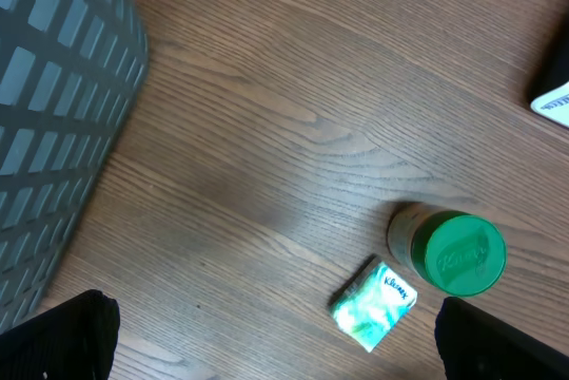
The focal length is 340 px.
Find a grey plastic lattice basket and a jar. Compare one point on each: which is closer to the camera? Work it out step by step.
Grey plastic lattice basket: pixel (41, 59), depth ≈ 16.1 cm
Jar: pixel (446, 243), depth ≈ 26.3 cm
Depths: 16.1 < 26.3
Answer: grey plastic lattice basket
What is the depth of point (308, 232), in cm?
34.6
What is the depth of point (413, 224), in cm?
29.5
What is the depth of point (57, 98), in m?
0.187
